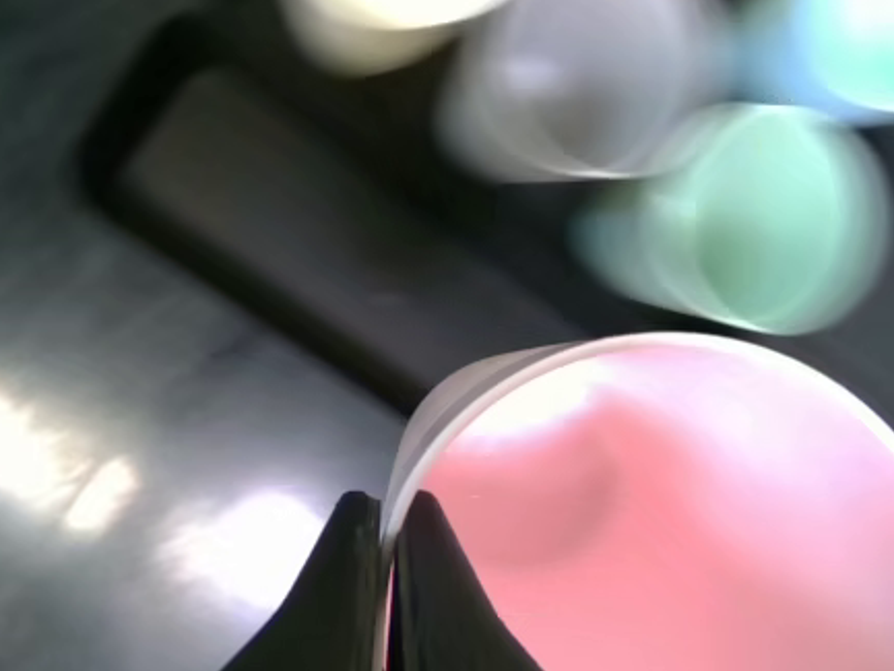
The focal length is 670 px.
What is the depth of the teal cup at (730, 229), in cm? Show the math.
Real size ≈ 7.9 cm
Edge pixels: (708, 317), (762, 107)
Size in pixels = √((762 - 708)² + (317 - 107)²) = 217 px
Depth = focal length · real size / size in pixels = 670 · 7.9 / 217 = 24.4 cm
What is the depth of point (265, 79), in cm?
28.7
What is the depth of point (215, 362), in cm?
28.9
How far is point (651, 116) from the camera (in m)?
0.241
